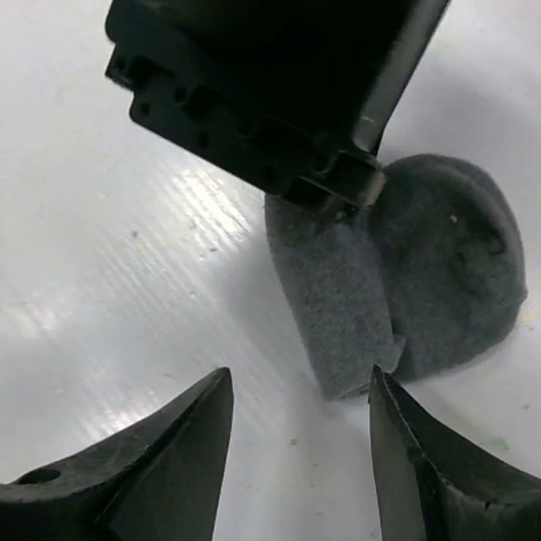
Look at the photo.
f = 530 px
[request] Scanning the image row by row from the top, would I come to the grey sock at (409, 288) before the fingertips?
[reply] yes
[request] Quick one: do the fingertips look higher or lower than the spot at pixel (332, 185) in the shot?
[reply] lower
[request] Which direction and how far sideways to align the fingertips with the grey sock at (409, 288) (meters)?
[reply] right 0.041 m
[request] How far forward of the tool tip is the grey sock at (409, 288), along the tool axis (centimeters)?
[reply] 6.2 cm
